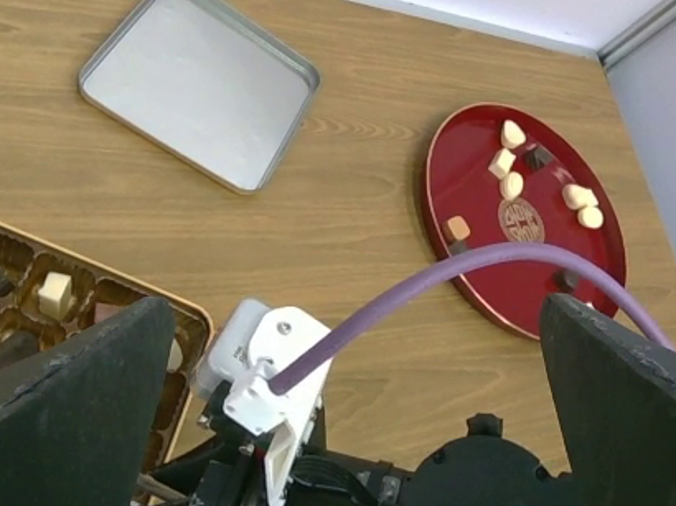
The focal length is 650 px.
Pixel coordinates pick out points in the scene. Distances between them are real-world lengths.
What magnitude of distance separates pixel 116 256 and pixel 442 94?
448 millimetres

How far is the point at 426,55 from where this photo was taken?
79.7 cm

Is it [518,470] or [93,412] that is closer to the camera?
[93,412]

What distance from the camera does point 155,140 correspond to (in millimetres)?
569

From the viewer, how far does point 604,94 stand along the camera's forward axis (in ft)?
3.172

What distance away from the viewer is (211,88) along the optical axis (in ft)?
2.042

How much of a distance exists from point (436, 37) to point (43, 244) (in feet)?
1.874

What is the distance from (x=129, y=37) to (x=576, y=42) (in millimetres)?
709

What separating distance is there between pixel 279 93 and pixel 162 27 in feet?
0.422

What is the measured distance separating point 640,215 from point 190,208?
0.644 metres

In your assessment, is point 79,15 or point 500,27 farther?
point 500,27

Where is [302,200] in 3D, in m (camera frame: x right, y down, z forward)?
(-0.034, -0.051, 0.624)

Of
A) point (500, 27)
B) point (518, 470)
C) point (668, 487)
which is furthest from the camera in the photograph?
point (500, 27)

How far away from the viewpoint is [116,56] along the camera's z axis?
586mm

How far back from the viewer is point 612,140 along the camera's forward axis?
0.926m

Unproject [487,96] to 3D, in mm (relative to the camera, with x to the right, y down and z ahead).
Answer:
(194, -204, 824)

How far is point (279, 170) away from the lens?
0.625 metres

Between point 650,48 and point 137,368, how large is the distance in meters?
1.062

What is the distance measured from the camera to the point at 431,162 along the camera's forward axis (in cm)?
69.0

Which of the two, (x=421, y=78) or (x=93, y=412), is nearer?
(x=93, y=412)

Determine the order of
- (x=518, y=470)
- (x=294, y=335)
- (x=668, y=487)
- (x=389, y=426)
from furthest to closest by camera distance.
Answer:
1. (x=389, y=426)
2. (x=294, y=335)
3. (x=518, y=470)
4. (x=668, y=487)

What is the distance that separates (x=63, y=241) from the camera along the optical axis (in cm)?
50.3

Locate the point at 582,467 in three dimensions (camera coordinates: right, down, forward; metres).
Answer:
(0.047, 0.041, 0.121)
